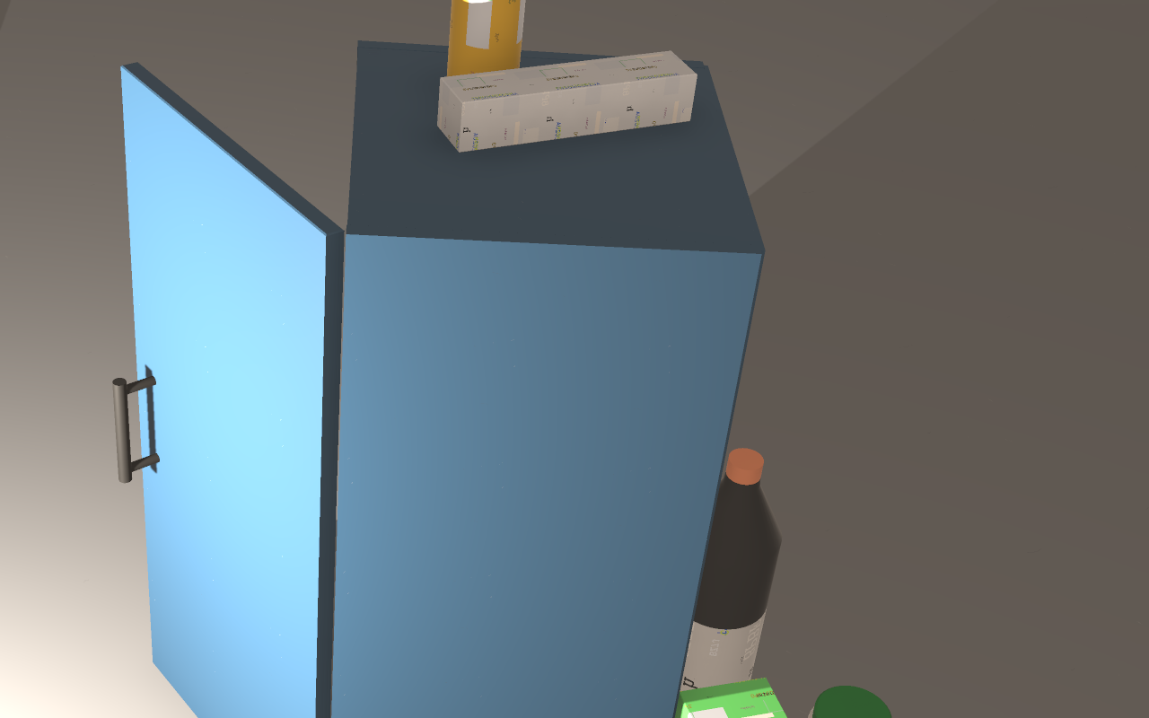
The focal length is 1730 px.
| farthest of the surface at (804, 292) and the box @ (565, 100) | surface at (804, 292) |
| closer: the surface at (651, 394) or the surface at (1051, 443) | surface at (651, 394) |
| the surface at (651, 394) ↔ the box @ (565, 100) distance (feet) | 0.7 |
